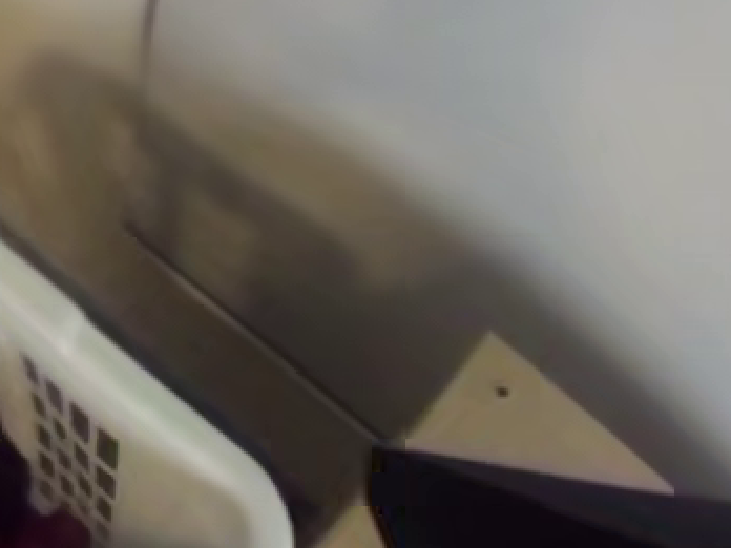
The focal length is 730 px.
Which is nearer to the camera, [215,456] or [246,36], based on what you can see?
[215,456]

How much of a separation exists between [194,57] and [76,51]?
0.623ft

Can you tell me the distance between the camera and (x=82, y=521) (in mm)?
452

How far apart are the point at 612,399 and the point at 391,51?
0.304 meters

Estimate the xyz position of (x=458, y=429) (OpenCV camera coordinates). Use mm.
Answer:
(50, 78, 367)

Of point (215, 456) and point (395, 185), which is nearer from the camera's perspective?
point (215, 456)

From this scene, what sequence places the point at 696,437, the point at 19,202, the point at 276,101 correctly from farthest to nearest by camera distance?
1. the point at 19,202
2. the point at 276,101
3. the point at 696,437

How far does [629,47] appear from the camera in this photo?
38.4 cm

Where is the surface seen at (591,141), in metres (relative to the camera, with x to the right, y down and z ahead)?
(0.145, -0.080, 0.435)

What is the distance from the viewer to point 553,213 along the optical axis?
1.585 ft

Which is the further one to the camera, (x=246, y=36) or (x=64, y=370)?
(x=246, y=36)

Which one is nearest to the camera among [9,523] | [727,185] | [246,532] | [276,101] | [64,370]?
[246,532]

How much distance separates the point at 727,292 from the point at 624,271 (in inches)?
2.96

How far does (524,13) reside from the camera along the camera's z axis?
409 millimetres

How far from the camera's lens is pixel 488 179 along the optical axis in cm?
49.8

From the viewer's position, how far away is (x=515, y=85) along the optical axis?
0.443 m

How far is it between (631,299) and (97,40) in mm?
549

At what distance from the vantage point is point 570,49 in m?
0.406

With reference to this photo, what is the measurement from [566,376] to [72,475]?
0.370 meters

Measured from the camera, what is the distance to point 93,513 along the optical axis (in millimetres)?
426

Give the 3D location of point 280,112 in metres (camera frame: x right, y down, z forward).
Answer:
(-0.066, -0.131, 0.577)

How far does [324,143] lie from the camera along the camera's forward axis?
57.0 cm

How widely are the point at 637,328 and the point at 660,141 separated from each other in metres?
0.142
